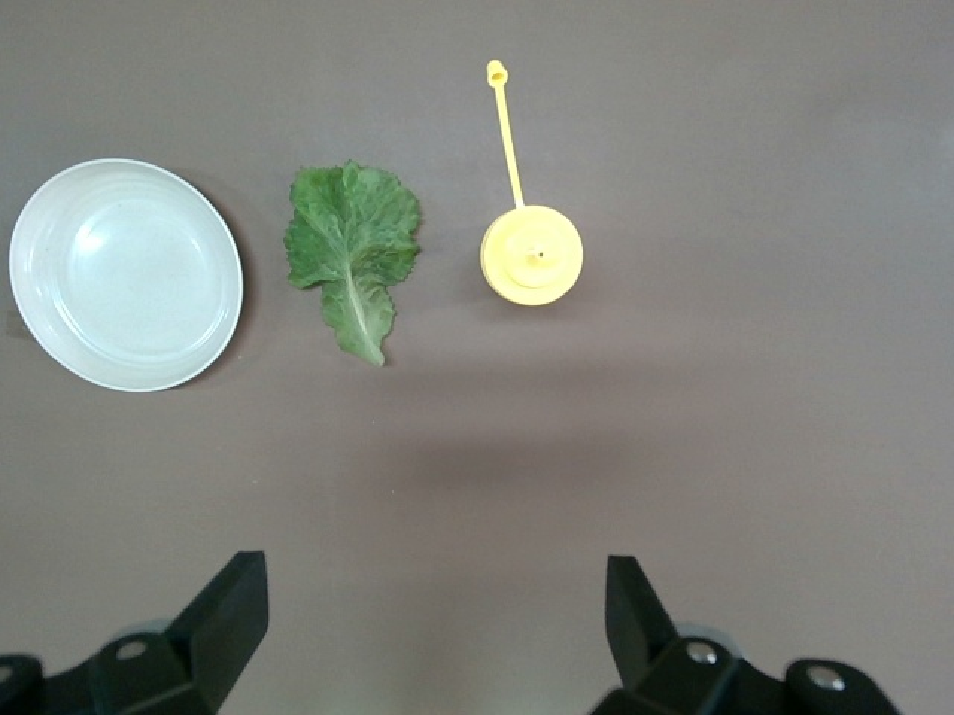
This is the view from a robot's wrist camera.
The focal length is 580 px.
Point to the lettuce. <355, 250>
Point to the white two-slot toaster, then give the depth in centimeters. no white two-slot toaster in view
